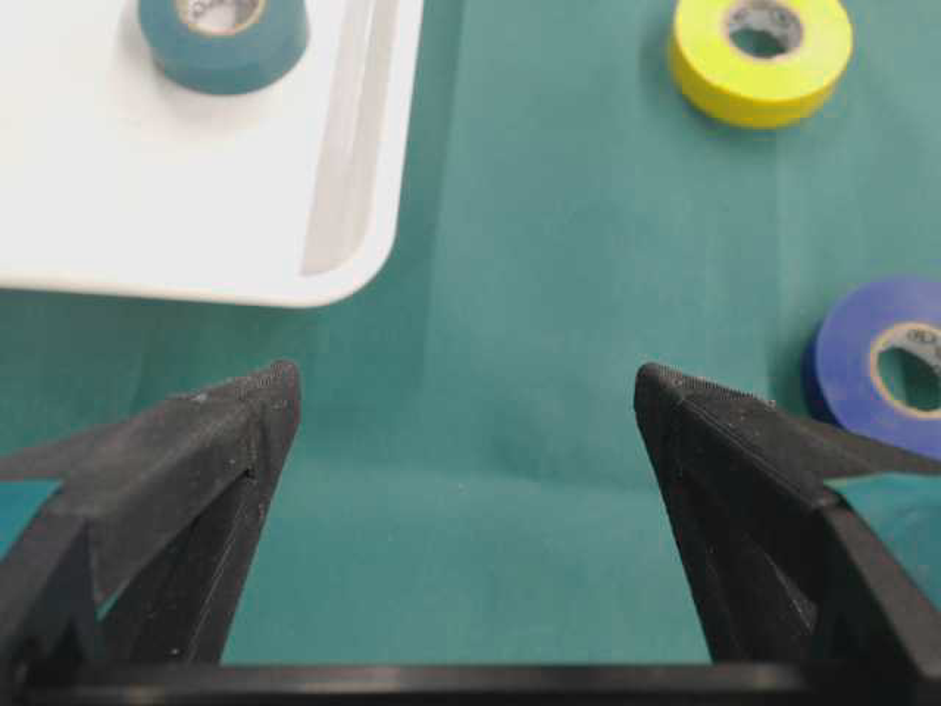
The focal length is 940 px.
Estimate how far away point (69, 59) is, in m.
0.405
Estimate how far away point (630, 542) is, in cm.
33.2
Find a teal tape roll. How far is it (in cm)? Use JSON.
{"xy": [224, 47], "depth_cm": 38.6}
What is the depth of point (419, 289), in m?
0.367
